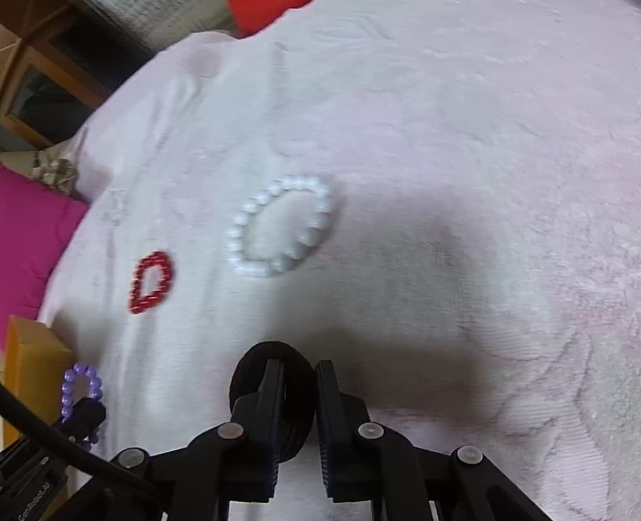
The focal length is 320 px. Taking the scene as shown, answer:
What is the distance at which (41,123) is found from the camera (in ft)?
2.376

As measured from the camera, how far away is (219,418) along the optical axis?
14.6 cm

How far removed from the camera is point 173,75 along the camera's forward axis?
438 millimetres

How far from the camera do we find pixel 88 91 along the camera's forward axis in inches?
26.16

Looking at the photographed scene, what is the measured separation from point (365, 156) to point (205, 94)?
34.0 centimetres

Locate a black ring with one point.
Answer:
(260,366)

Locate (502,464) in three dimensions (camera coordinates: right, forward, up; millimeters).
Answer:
(65, 82, -68)

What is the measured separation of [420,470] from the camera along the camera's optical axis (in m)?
0.060

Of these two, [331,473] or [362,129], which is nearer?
[331,473]

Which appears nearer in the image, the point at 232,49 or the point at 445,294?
the point at 445,294

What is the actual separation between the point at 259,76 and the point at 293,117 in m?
0.141

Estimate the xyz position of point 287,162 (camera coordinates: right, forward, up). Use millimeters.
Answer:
(-21, 201, 64)

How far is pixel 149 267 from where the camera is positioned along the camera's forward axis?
0.794 ft

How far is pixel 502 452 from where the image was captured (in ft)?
0.275

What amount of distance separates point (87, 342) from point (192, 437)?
8.09 inches

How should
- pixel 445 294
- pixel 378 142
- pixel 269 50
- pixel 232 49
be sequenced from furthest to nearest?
pixel 232 49 > pixel 269 50 > pixel 378 142 > pixel 445 294

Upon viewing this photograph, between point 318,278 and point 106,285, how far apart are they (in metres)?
0.258

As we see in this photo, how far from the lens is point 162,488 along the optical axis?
0.187 feet
